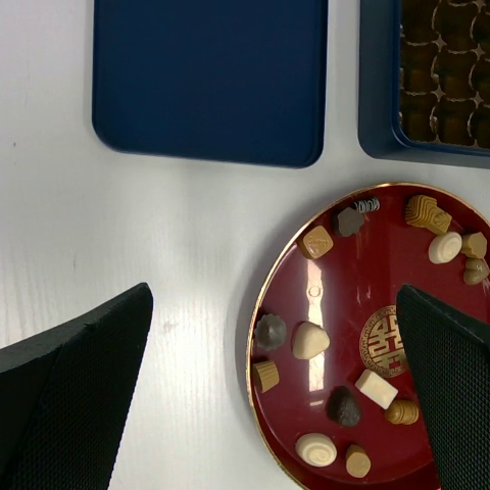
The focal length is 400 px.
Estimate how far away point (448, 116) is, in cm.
39.3
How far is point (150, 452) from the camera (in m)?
0.321
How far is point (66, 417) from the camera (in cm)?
9.0
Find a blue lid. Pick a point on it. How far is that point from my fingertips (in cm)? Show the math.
Where the fingertips would meet: at (273, 296), depth ≈ 14.9 cm
Blue lid: at (212, 79), depth ≈ 33.0 cm
Forward = object depth − fingertip depth = 33.0 − 14.9 = 18.1 cm
Right of the fingertips ≈ -5.4 cm
Down from the fingertips ≈ -15.7 cm
Distance = √(forward² + right² + down²) = √(18.1² + (-5.4)² + (-15.7)²) = 24.6 cm
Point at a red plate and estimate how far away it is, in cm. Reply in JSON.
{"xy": [344, 291], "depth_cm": 37.0}
